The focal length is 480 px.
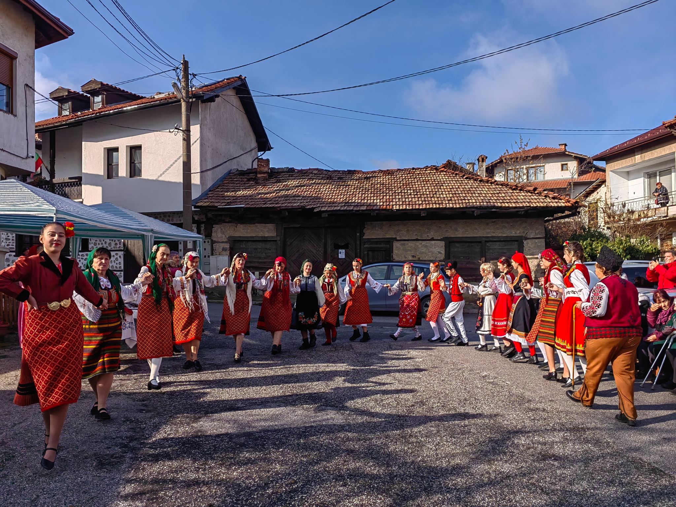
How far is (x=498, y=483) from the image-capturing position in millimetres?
3203

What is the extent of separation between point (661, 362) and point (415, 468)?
14.8 ft

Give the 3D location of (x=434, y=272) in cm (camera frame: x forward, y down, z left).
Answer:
(942, 38, -191)

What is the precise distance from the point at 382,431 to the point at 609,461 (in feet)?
5.81

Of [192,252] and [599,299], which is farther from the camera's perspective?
[192,252]

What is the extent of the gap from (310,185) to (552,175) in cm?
2696

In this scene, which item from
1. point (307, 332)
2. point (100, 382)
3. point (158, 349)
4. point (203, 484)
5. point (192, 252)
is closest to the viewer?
point (203, 484)

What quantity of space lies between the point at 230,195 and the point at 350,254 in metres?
5.13

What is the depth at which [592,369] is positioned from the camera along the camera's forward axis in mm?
4758

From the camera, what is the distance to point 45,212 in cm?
759

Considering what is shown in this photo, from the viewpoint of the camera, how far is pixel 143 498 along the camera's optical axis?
117 inches

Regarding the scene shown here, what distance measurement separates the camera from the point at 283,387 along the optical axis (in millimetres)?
5730

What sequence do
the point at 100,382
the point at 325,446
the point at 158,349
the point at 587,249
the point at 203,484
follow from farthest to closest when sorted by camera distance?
the point at 587,249 > the point at 158,349 > the point at 100,382 > the point at 325,446 > the point at 203,484

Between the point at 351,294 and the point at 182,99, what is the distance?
905 cm

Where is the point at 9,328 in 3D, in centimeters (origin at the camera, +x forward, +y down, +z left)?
(910, 144, 630)

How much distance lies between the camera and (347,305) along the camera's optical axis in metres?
9.38

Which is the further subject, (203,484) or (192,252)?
(192,252)

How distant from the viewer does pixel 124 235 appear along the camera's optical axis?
10898 millimetres

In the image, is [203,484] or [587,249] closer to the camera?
[203,484]

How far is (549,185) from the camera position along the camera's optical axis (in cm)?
3603

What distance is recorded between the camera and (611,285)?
4668 mm

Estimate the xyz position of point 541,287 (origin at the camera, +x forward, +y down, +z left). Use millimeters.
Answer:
(6844, 497, -2931)

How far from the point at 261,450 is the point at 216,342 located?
5.54 m
